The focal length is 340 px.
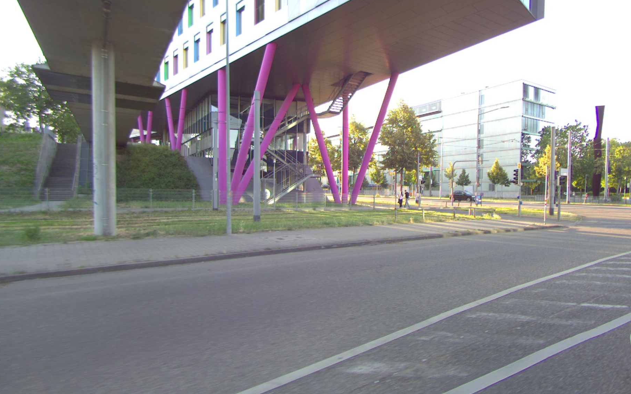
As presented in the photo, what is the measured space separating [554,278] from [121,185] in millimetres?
32980

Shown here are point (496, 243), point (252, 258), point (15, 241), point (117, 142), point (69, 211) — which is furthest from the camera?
point (117, 142)

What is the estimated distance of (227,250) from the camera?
29.3 feet

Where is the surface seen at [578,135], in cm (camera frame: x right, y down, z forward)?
(5497, -1242, 7109)

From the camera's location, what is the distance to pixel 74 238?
9972 mm

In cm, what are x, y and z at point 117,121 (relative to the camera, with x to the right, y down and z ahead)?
(-1394, -515, 2418)

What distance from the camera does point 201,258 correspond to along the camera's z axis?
8.26 metres

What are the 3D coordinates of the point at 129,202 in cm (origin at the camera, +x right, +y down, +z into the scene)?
(-1417, 41, 2604)

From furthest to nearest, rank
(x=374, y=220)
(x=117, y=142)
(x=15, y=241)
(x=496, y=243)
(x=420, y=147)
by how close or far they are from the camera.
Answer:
(x=420, y=147), (x=117, y=142), (x=374, y=220), (x=496, y=243), (x=15, y=241)

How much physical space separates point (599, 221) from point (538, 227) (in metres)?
7.12

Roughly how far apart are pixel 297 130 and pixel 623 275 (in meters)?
36.1

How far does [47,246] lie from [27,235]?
5.41ft

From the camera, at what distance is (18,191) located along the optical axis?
87.6 feet

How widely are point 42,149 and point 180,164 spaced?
11778 millimetres

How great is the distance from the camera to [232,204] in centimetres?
2804

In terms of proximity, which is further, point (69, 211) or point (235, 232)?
point (69, 211)

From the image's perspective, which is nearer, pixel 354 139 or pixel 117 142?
pixel 117 142

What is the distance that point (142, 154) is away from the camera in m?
35.3

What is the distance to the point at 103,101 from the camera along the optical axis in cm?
1070

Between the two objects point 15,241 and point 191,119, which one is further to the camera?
point 191,119

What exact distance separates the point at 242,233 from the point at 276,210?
1305 centimetres

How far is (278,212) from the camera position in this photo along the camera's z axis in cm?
2335

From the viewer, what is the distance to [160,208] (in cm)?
2191
